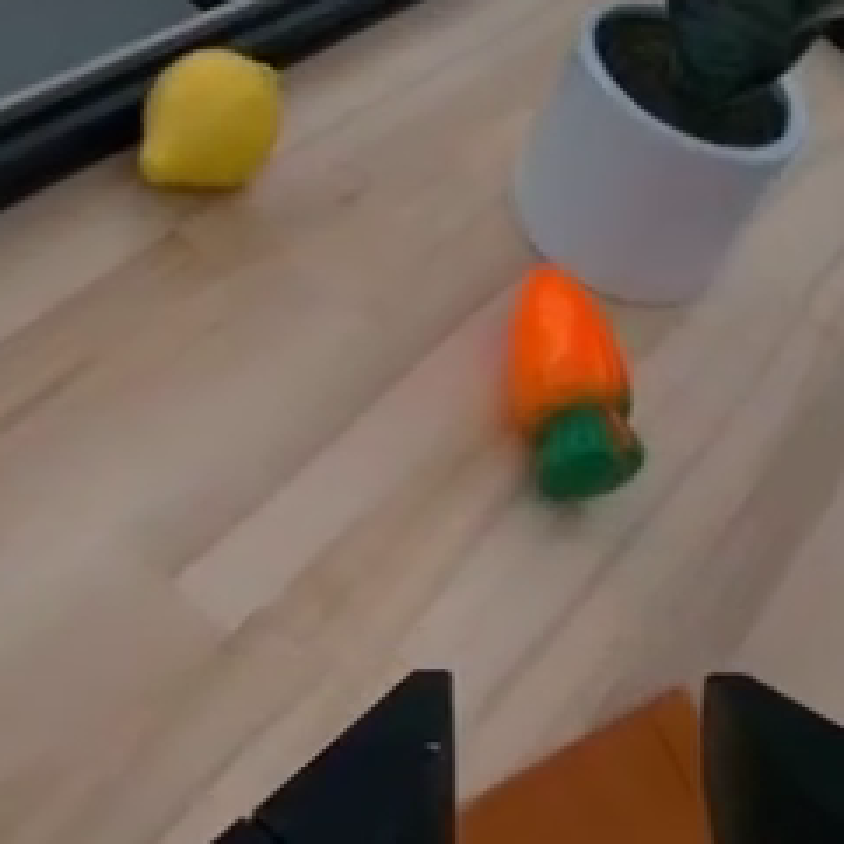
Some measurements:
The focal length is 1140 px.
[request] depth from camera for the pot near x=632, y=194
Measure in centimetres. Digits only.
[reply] 41.2
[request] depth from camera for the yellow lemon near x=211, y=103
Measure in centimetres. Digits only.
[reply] 38.1
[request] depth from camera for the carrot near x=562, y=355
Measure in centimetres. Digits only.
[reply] 37.3
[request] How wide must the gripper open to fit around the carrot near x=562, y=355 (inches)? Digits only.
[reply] 1.5
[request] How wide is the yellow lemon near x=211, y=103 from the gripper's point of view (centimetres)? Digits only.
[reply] 4.4
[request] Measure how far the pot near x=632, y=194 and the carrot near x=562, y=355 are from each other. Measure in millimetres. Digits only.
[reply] 81
